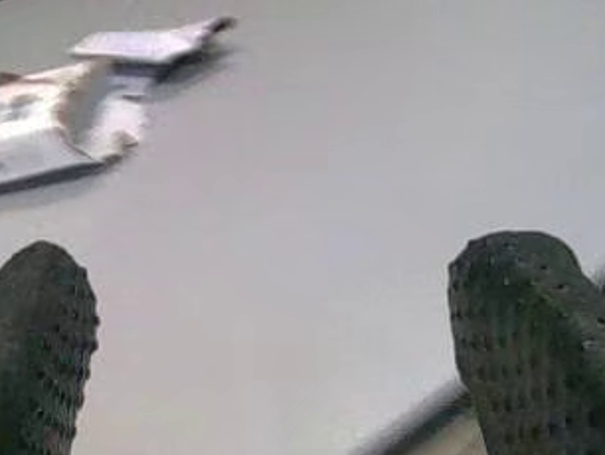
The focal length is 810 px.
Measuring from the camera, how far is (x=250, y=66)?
50.2 centimetres

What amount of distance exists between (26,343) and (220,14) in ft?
1.86

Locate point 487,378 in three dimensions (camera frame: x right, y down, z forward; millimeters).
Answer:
(21, 17, 96)

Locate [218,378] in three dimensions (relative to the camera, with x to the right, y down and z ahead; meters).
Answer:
(-0.028, 0.049, 0.261)

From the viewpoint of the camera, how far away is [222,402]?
0.826 ft

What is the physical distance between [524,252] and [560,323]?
0.60 inches

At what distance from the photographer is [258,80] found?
480 millimetres

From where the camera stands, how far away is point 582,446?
73 mm

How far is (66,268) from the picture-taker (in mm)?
91

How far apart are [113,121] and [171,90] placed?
2.44 inches

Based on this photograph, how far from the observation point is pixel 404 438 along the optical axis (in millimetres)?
238

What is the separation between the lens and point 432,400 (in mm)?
244

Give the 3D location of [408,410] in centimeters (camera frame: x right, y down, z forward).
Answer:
(3.0, 5.3, 24.1)

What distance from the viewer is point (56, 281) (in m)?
0.09

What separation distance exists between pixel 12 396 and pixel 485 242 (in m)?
0.06

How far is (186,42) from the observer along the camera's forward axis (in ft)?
1.63
